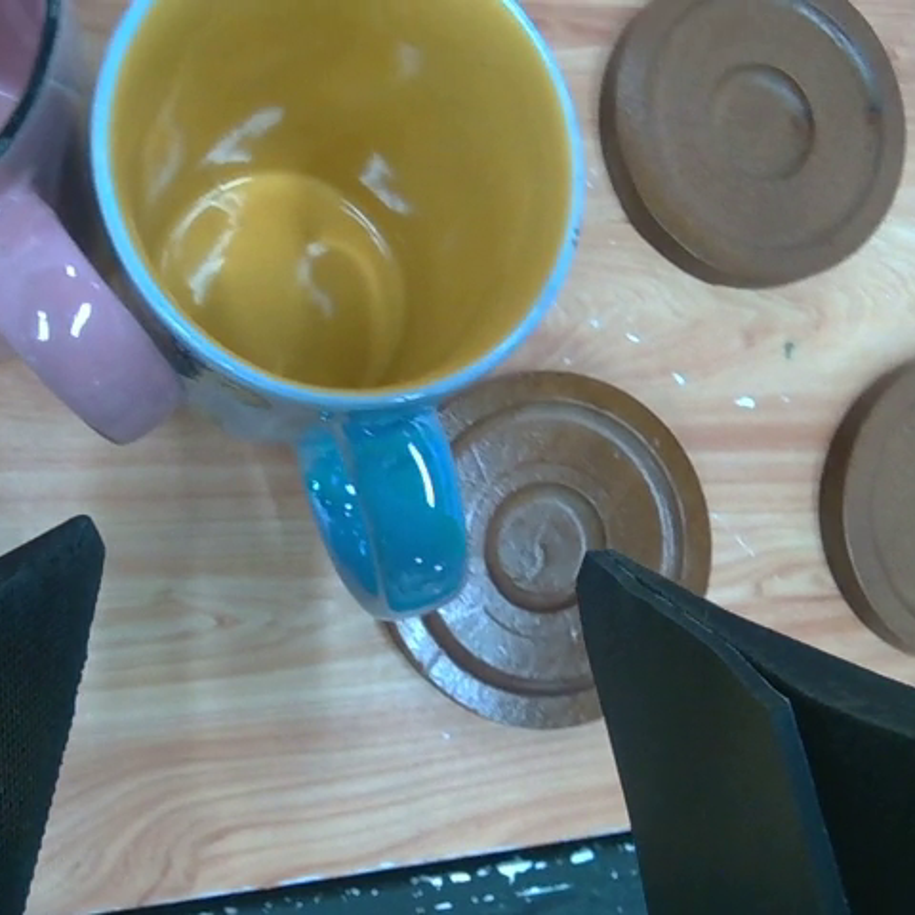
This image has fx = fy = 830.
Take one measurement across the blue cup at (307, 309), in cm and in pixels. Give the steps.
Actual size ≈ 6.8 cm
Edge pixels: (140, 309), (548, 309)
Apparent size = 548 − 140 = 408 px
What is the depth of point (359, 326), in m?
0.246
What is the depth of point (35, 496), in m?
0.235
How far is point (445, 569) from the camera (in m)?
0.154
